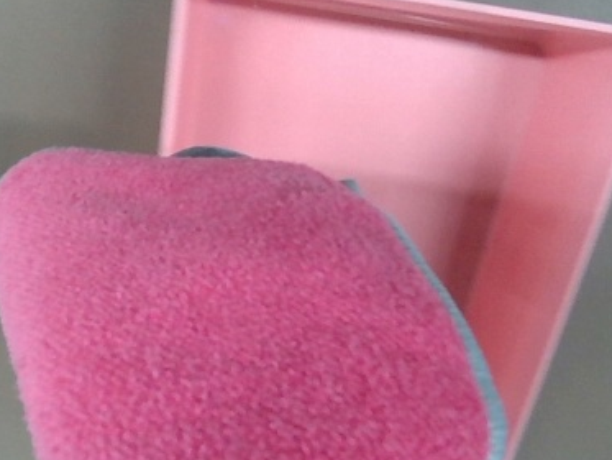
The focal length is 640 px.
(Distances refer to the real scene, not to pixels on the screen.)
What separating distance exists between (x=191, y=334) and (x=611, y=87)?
31.8cm

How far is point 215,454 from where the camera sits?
4.49 inches

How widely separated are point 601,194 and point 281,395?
11.61 inches

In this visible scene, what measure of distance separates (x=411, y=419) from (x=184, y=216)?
8.1 cm

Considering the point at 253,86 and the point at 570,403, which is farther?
the point at 570,403

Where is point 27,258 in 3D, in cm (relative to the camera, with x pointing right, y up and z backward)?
(-6.4, -0.6, -13.9)

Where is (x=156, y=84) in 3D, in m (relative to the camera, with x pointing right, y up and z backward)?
(-0.097, 0.094, -0.410)

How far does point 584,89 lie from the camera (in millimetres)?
395

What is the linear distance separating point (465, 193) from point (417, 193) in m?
0.034

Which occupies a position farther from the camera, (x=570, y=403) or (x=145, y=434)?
(x=570, y=403)

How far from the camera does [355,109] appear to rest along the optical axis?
43.1 centimetres

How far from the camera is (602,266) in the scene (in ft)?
1.621

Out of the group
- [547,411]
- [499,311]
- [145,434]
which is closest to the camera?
[145,434]

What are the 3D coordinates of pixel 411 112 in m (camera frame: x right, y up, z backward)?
(0.068, 0.077, -0.437)

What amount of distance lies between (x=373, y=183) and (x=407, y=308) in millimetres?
319

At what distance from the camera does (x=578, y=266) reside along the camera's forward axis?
15.07 inches

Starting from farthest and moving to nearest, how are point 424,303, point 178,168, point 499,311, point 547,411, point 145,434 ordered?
point 547,411
point 499,311
point 178,168
point 424,303
point 145,434

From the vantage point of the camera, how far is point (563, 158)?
1.331 ft

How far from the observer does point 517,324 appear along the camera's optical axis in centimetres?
43.1

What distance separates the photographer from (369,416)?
122 millimetres

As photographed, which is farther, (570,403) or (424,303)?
(570,403)

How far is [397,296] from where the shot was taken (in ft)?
0.454

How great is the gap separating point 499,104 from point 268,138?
0.510 feet
